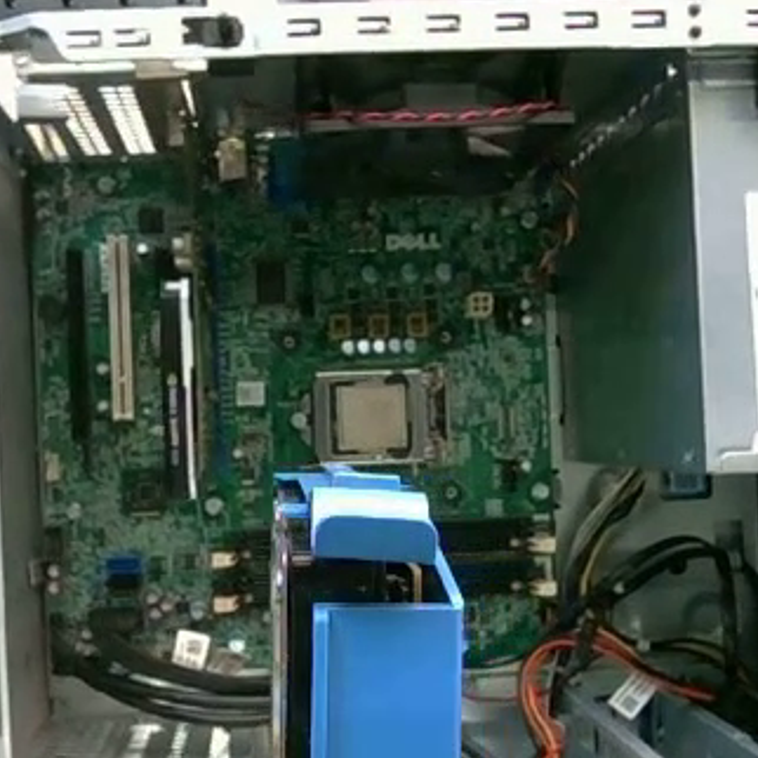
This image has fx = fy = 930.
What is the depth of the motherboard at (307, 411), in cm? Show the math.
Actual size ≈ 24.2 cm
Opposite edges: (40, 420), (546, 404)
Size in the image = √((546 − 40)² + (420 − 404)²) = 506 px
Depth = focal length × actual size / size in the image = 930 × 24.2 / 506 = 44.5 cm
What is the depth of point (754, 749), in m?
0.361
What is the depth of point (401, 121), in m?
0.302
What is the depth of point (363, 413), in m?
0.441
